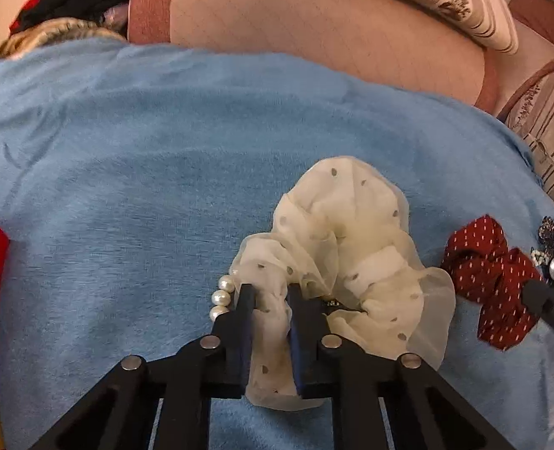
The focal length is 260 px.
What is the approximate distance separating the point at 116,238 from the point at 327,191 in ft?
0.390

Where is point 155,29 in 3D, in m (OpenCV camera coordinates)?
(-0.199, -0.323, 0.301)

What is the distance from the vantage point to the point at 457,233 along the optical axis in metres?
0.148

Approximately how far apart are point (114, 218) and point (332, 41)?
15.83 inches

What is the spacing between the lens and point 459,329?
0.145 m

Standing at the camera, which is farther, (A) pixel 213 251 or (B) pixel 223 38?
(B) pixel 223 38

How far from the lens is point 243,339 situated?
0.081 m

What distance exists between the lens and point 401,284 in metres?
0.101

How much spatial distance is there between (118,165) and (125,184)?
20mm

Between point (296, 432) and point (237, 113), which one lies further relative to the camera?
point (237, 113)

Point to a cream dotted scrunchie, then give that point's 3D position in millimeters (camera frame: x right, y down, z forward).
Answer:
(351, 246), at (34, 10, 116)

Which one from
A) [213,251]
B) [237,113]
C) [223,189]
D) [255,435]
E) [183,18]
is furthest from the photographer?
[183,18]

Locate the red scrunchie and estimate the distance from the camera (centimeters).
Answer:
(492, 276), 10.9 centimeters

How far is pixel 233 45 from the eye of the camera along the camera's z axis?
335mm

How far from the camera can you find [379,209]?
122 millimetres

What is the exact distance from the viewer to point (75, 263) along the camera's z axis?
4.49 inches

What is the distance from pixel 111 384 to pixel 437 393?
91mm

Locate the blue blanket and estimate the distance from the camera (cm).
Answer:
(155, 179), 15.3 cm

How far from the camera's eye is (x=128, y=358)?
0.065m

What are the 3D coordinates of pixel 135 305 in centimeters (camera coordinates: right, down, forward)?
(-7.3, 4.2, 11.5)
